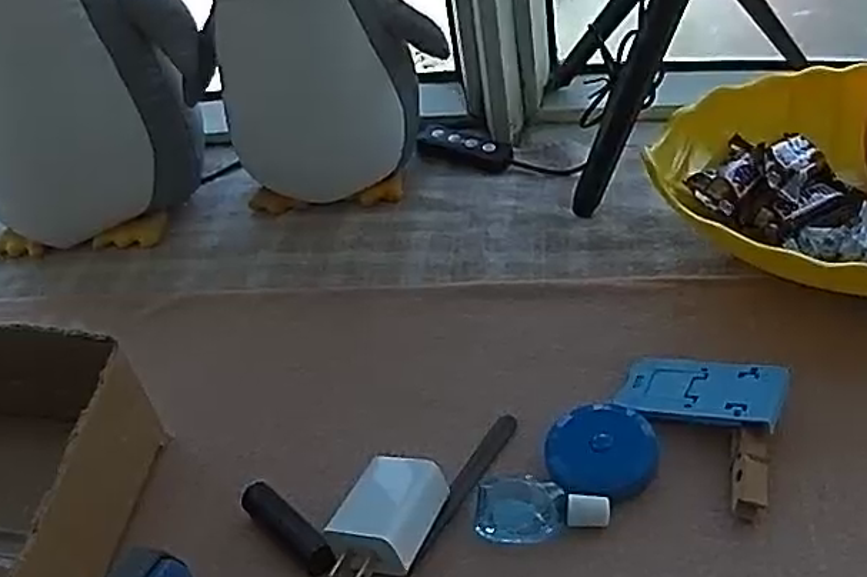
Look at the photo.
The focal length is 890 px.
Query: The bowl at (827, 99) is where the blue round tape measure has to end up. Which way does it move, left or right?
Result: right
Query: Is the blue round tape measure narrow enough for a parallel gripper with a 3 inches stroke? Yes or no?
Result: yes
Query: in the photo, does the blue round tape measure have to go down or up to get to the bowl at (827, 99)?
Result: up
